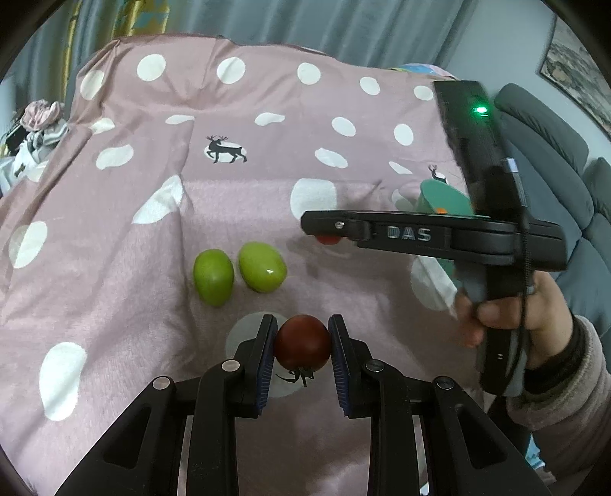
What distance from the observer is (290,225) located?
0.27 m

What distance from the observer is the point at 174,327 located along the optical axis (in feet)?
0.42

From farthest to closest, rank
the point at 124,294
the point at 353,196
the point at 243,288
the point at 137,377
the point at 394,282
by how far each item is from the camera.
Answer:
the point at 353,196, the point at 394,282, the point at 243,288, the point at 124,294, the point at 137,377

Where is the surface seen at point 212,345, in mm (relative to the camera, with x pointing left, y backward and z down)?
(67, -154, 62)

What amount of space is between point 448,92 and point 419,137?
64.2 centimetres

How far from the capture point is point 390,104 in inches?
22.08

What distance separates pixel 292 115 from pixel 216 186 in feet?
1.19

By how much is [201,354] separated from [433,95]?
87.6cm

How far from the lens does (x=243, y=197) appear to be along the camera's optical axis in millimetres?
249

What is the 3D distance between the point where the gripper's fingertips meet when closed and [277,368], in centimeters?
5.9

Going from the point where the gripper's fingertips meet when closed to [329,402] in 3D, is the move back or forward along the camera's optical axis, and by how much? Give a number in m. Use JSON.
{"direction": "forward", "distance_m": 0.024}

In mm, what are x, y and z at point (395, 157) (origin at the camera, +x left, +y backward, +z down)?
(-247, -557, -278)

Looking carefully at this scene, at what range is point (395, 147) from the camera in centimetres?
58.4

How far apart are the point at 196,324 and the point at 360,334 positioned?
0.458ft

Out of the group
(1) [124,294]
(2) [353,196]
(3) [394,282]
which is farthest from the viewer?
(2) [353,196]

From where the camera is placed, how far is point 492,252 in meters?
0.08

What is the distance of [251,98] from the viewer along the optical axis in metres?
0.45

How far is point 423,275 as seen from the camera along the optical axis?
0.25m

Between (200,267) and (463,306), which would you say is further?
(200,267)

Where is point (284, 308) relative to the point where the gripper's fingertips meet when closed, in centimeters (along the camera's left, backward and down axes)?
(1.6, -6.9, 0.6)

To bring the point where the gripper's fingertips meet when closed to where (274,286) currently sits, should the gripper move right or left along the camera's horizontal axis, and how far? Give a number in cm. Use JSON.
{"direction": "left", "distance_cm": 2.4}

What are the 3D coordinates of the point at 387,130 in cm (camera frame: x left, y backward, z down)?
(-24.3, -57.8, -37.8)

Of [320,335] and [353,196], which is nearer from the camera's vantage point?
[320,335]

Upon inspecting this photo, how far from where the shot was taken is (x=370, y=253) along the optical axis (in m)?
0.27

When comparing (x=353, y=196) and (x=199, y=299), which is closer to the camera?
(x=199, y=299)

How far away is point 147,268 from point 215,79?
476 millimetres

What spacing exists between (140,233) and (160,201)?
0.125 ft
